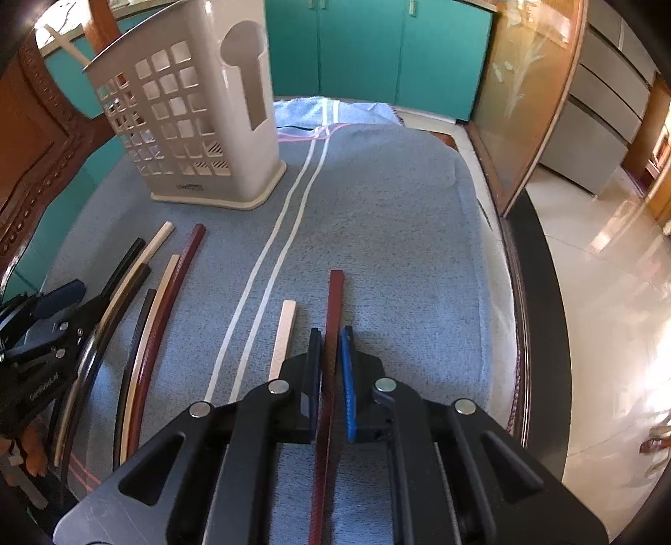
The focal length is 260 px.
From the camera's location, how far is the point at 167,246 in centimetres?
16.9

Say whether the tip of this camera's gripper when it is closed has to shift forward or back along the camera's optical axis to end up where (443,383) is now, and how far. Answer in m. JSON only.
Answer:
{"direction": "back", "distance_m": 0.021}

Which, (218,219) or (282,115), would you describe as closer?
(218,219)

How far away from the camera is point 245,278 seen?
0.150 m

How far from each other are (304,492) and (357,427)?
63mm

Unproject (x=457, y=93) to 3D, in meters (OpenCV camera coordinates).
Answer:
(0.663, -0.946, 1.004)

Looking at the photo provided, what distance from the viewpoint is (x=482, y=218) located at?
16.2 centimetres

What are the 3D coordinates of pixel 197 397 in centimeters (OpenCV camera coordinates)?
(-7.0, 6.6, 11.1)

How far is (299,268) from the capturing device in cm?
15.1

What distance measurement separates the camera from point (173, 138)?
135 mm

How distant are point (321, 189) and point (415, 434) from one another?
0.544ft

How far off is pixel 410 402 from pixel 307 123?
0.878 ft

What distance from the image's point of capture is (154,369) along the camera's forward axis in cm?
11.8

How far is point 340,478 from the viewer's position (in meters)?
0.089

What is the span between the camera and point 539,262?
0.678 m

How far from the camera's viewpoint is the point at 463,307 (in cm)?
12.8

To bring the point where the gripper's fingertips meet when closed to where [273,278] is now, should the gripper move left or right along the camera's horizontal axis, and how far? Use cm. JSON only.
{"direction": "left", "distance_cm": 3.5}

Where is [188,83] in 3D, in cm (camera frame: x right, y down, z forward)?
(-8.0, -10.5, 9.9)

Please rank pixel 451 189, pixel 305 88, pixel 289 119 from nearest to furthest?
pixel 451 189
pixel 289 119
pixel 305 88

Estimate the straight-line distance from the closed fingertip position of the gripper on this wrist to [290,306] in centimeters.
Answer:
3.0

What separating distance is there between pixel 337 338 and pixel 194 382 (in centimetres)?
8.2

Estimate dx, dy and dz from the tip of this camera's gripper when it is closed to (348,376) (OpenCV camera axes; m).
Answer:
(0.005, 0.001, -0.042)

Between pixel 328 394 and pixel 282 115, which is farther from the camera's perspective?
pixel 282 115

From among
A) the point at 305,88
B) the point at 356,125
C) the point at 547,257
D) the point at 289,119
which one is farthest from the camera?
the point at 305,88

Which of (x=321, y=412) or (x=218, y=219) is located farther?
(x=218, y=219)

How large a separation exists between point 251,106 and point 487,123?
1.235 metres

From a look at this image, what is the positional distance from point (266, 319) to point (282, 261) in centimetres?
3.7
